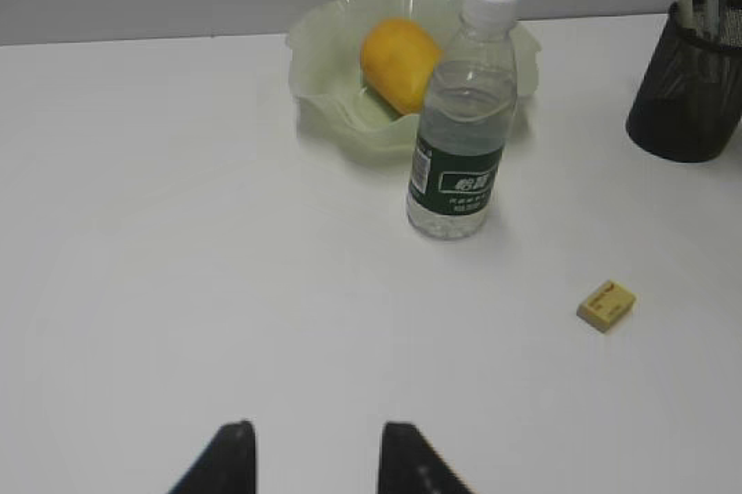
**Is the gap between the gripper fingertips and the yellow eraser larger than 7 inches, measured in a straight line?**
yes

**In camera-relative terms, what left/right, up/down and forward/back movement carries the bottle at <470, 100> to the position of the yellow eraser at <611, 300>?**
right by 3.8 inches, down by 4.8 inches, forward by 1.0 inches

